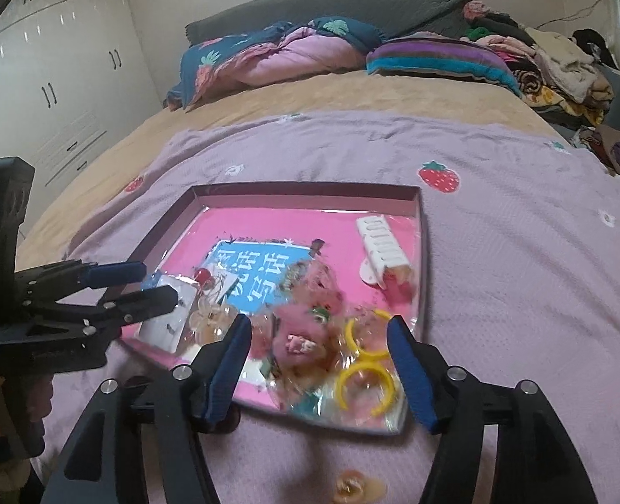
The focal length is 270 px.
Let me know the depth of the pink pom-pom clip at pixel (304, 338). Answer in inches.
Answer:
6.1 in.
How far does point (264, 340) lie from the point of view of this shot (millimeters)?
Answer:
182 mm.
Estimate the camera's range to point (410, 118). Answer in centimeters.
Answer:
45.3 cm.
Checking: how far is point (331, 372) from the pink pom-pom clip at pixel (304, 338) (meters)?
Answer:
0.029 m.
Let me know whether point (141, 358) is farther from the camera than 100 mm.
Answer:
Yes.
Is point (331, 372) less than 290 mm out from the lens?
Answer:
Yes.
